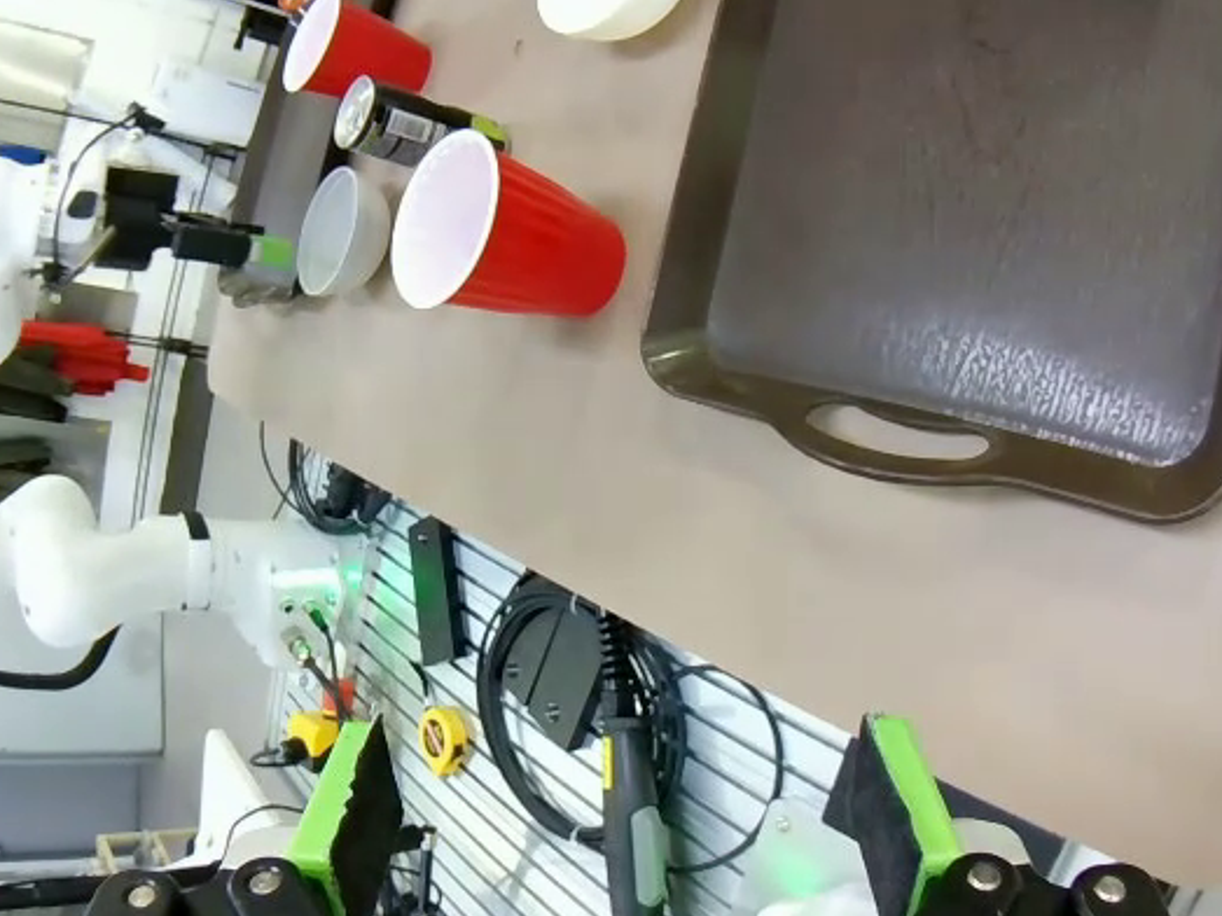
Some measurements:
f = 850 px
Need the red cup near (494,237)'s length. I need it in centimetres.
12.8 centimetres, roughly.

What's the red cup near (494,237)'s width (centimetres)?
Approximately 8.1 centimetres.

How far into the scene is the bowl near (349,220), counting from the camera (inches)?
The depth is 26.7 inches.

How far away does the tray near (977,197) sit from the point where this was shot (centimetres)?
It's 32.0 centimetres away.

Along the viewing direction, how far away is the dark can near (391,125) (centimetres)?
50.9 centimetres, roughly.

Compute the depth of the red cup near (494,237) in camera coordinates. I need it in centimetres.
Depth: 40.0 centimetres.

